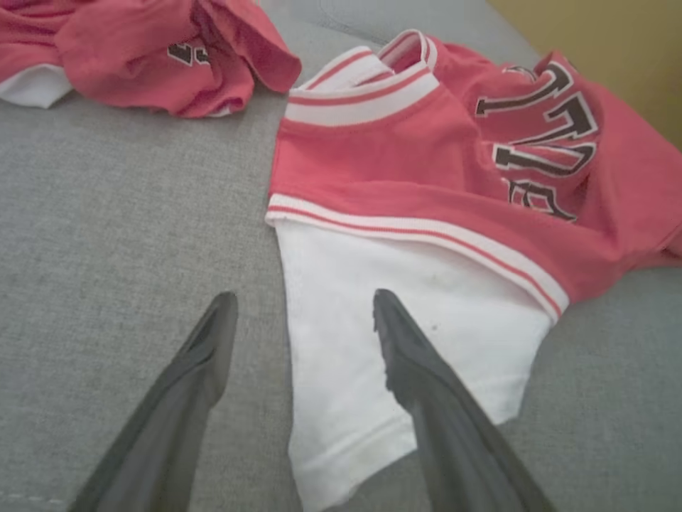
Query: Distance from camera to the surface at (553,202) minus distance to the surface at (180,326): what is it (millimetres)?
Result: 78
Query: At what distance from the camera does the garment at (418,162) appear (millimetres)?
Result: 188
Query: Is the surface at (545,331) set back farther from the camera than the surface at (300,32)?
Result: nope
